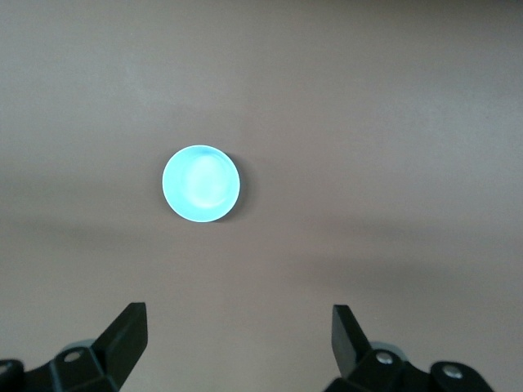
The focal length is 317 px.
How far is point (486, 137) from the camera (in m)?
0.508
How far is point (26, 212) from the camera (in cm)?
54.3
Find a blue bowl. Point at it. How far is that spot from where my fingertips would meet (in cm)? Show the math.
Where the fingertips would meet: at (242, 312), depth ~ 16.4 cm
Blue bowl: at (201, 183), depth ~ 52.6 cm
Forward = object depth - fingertip depth = 52.6 - 16.4 = 36.2 cm
Right of the fingertips ~ -9.2 cm
Down from the fingertips ~ -8.2 cm
Total distance = sqrt(forward**2 + right**2 + down**2) = sqrt(36.2**2 + (-9.2)**2 + (-8.2)**2) = 38.2 cm
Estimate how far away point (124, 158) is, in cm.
52.6
